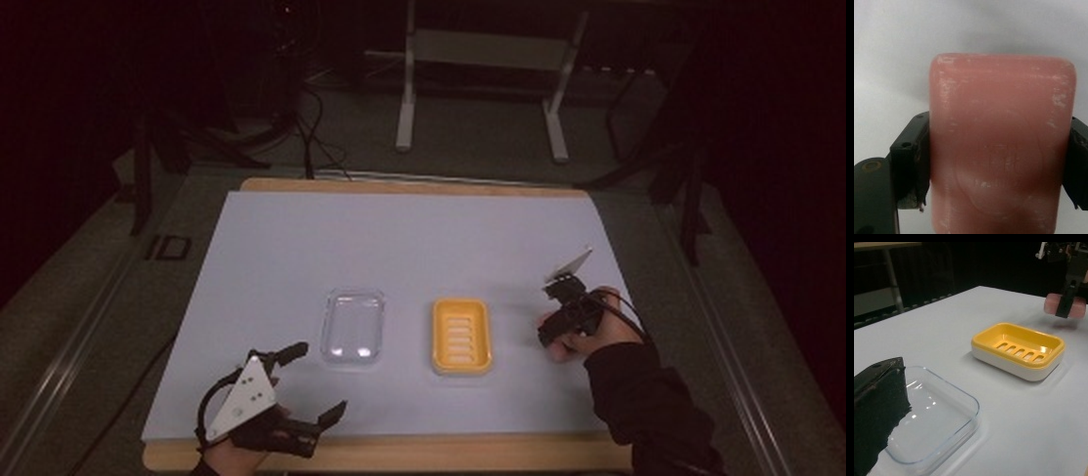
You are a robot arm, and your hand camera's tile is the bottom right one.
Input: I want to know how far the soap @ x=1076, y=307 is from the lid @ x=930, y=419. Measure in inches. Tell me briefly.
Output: The actual distance between the soap @ x=1076, y=307 and the lid @ x=930, y=419 is close to 12.6 in.
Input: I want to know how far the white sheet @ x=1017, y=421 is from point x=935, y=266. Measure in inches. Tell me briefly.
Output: The actual distance between the white sheet @ x=1017, y=421 and point x=935, y=266 is close to 90.3 in.
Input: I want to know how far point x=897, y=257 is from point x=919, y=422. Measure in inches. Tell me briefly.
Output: The actual distance between point x=897, y=257 and point x=919, y=422 is close to 83.9 in.
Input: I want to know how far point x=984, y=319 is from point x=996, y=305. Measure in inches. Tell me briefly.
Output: The actual distance between point x=984, y=319 and point x=996, y=305 is close to 3.9 in.
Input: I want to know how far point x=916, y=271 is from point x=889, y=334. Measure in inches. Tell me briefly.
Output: The actual distance between point x=916, y=271 and point x=889, y=334 is close to 76.0 in.
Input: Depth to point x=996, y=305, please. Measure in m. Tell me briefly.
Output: Seen from the camera, point x=996, y=305 lies at a depth of 0.570 m.
